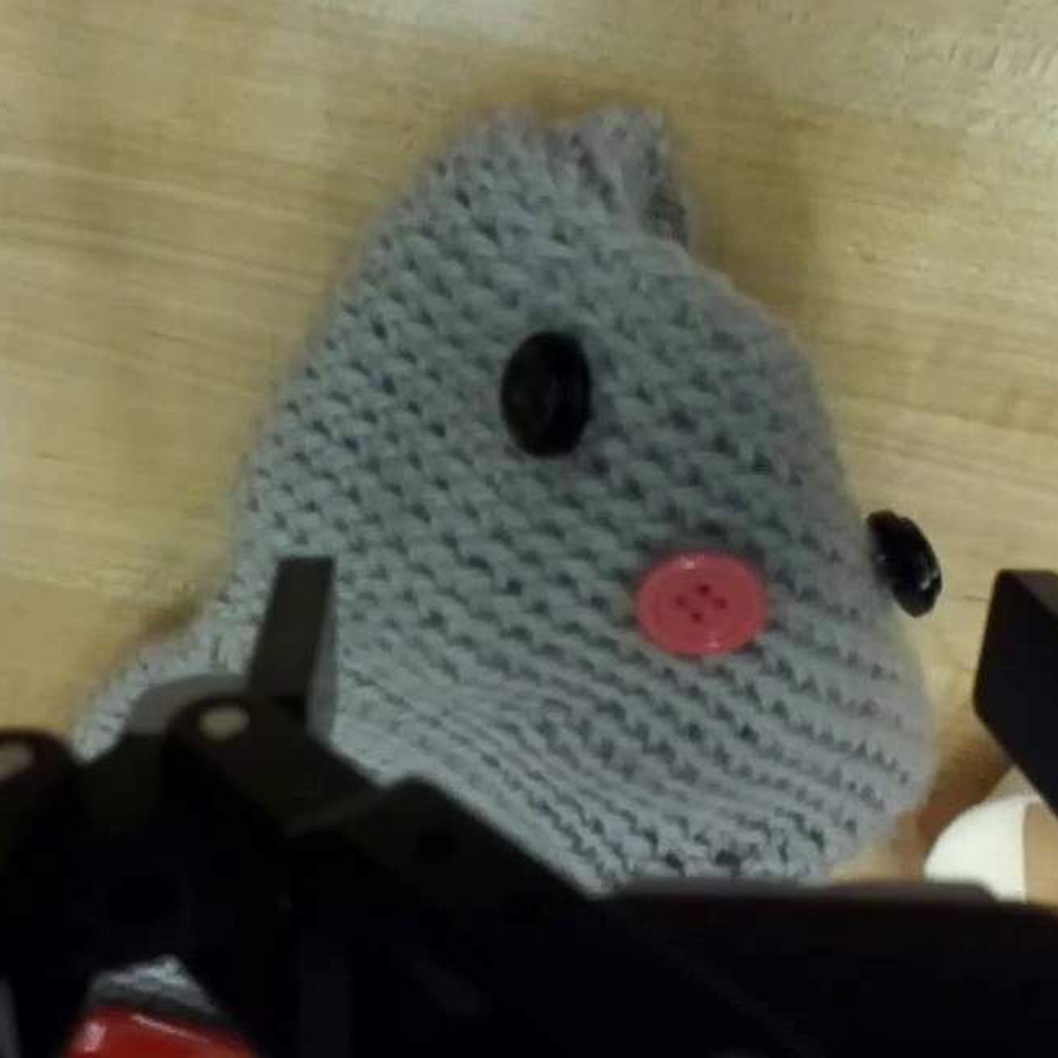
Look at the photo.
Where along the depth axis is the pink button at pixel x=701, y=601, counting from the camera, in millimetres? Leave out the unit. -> 175
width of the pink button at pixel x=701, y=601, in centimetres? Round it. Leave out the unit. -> 2
